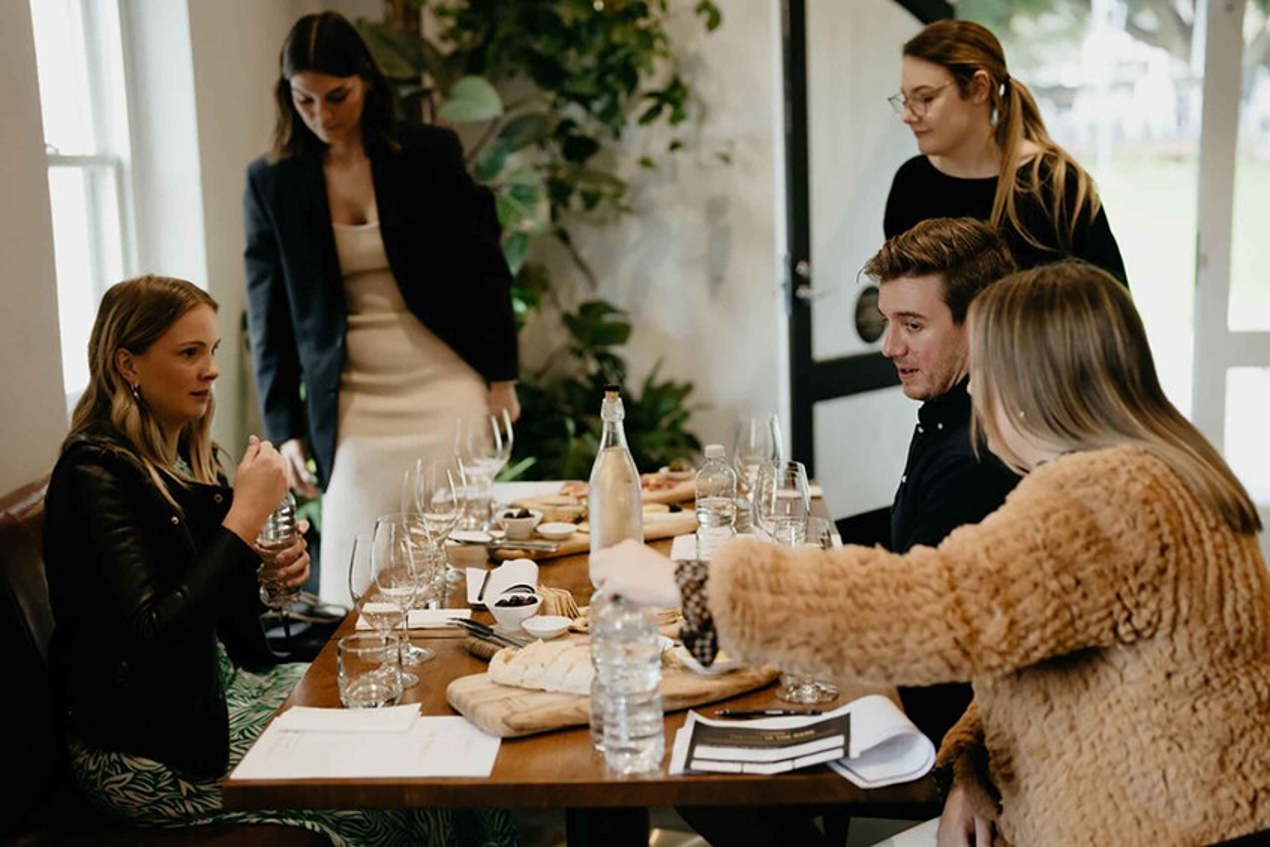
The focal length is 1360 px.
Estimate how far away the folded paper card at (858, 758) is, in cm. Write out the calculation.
Edge pixels: (673, 745), (933, 745)
Actual size ~ 29.1 cm
Size in pixels = 933 - 673 = 260 px
Depth = focal length * actual size / size in pixels = 1360 * 29.1 / 260 = 152.2 cm
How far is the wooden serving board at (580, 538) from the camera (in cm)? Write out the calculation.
Edge pixels: (487, 553), (695, 520)
Actual size ~ 39.1 cm
Size in pixels = sqrt((695 - 487)**2 + (553 - 520)**2) = 211 px
Depth = focal length * actual size / size in pixels = 1360 * 39.1 / 211 = 252.0 cm
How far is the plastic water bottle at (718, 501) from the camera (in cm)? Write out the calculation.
Edge pixels: (711, 444), (711, 553)
Actual size ~ 18.9 cm
Size in pixels = 553 - 444 = 109 px
Depth = focal length * actual size / size in pixels = 1360 * 18.9 / 109 = 235.8 cm
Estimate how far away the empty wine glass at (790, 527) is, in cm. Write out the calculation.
Edge pixels: (775, 462), (809, 705)
Actual size ~ 38.0 cm
Size in pixels = sqrt((809 - 775)**2 + (705 - 462)**2) = 245 px
Depth = focal length * actual size / size in pixels = 1360 * 38.0 / 245 = 210.9 cm
